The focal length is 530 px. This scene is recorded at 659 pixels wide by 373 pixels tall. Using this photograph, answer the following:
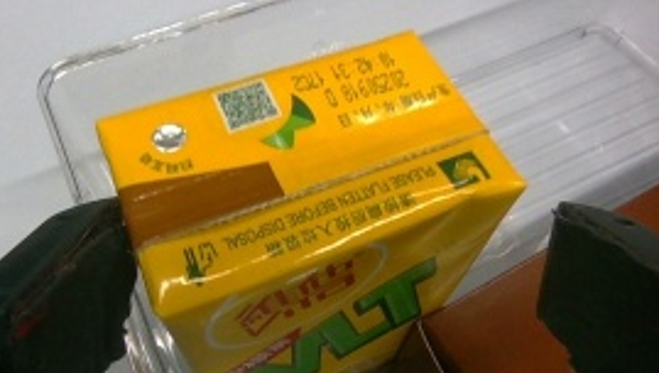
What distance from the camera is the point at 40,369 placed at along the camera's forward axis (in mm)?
61

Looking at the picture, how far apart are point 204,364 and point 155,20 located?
0.224m

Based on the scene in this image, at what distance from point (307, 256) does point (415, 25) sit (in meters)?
0.228

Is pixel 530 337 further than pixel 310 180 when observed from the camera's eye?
Yes

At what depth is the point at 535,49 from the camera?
10.84 inches

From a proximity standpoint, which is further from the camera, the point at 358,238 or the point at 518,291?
the point at 518,291

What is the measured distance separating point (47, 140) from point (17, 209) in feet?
0.118

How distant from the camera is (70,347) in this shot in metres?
0.067

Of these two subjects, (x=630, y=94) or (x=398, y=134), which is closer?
(x=398, y=134)

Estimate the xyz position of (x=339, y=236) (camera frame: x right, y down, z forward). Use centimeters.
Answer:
(0.1, 0.8, 8.0)

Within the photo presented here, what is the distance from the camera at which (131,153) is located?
86 mm

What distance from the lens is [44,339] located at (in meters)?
0.062

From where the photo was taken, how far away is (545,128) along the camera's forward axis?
247 mm

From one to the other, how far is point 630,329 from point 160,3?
0.269 m

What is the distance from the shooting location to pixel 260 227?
80 millimetres

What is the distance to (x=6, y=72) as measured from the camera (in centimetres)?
24.7

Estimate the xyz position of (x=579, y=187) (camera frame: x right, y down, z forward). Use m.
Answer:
(0.103, 0.001, 0.230)

